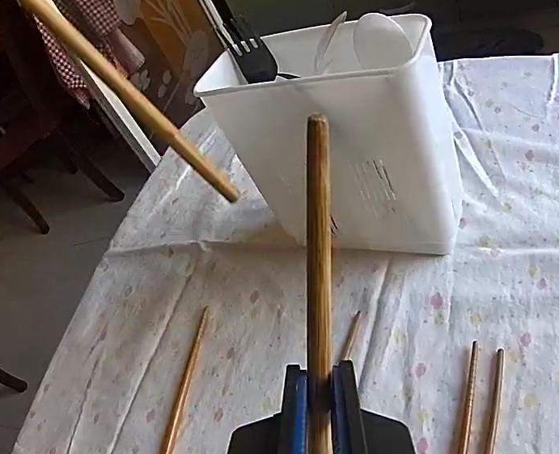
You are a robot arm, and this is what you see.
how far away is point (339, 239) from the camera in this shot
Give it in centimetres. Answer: 37.5 centimetres
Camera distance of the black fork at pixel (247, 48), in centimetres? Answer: 33.0 centimetres
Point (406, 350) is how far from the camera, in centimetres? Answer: 30.5 centimetres
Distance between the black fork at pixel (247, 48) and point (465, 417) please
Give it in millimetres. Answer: 274 millimetres
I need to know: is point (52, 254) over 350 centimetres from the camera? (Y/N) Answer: N
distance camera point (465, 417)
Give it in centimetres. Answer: 25.4 centimetres
